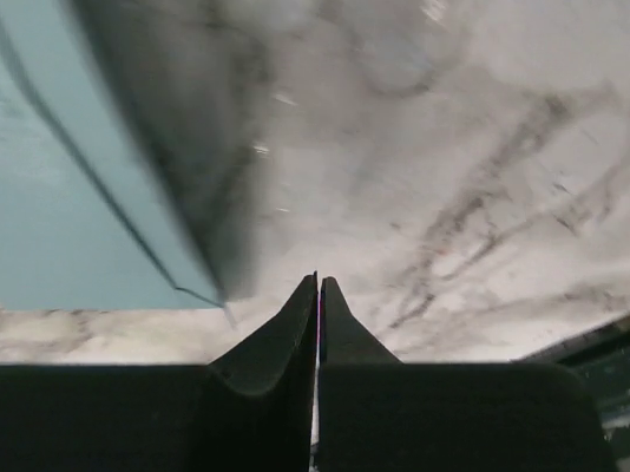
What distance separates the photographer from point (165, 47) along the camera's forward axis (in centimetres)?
12.8

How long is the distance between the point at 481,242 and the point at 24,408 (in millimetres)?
161

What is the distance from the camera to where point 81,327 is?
0.785ft

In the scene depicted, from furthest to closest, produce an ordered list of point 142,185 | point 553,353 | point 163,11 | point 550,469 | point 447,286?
point 553,353 → point 447,286 → point 142,185 → point 163,11 → point 550,469

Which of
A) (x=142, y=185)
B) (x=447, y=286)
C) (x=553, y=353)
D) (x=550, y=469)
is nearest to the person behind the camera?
(x=550, y=469)

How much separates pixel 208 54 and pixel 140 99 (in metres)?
0.027

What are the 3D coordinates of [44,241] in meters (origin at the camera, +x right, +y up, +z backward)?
(-0.110, -0.002, -0.193)

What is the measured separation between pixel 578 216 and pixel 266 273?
12.1 centimetres

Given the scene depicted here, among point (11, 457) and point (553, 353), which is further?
point (553, 353)

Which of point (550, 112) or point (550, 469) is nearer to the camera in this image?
point (550, 469)

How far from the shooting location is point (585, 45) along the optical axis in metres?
0.115

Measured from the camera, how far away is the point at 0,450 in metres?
0.031

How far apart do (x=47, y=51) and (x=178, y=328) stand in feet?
0.459

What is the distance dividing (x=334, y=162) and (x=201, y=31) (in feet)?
0.180

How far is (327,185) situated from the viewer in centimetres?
15.8

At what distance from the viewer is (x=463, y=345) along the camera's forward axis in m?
0.222

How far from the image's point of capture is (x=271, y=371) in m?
0.076

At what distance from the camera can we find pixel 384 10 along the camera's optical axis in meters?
0.114

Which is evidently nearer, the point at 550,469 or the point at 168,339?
the point at 550,469

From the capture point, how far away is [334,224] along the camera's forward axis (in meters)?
0.171

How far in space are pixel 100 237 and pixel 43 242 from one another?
0.085ft

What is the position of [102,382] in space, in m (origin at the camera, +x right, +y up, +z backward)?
(-0.015, -0.010, -0.034)

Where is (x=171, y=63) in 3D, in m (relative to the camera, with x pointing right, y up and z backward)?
(-0.040, 0.048, -0.131)
